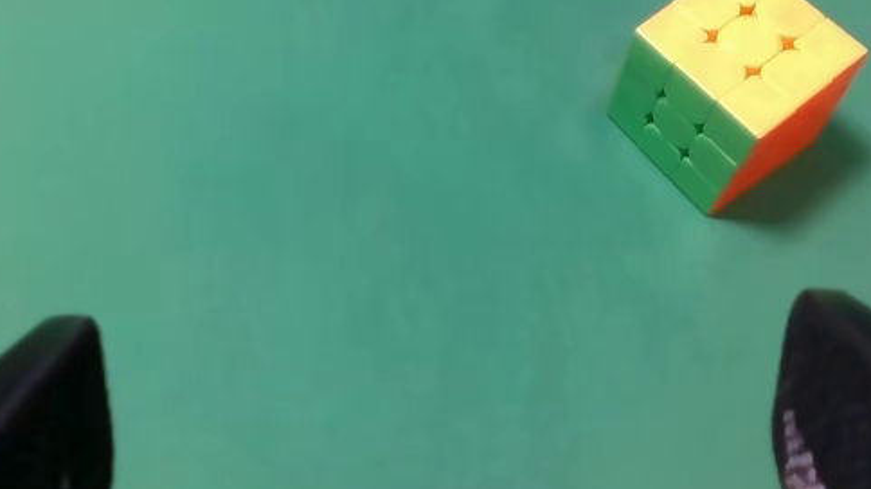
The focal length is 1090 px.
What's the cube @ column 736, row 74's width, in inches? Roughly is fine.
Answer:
I'd put it at 3 inches.
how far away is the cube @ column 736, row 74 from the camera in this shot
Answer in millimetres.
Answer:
I'd estimate 325 millimetres.
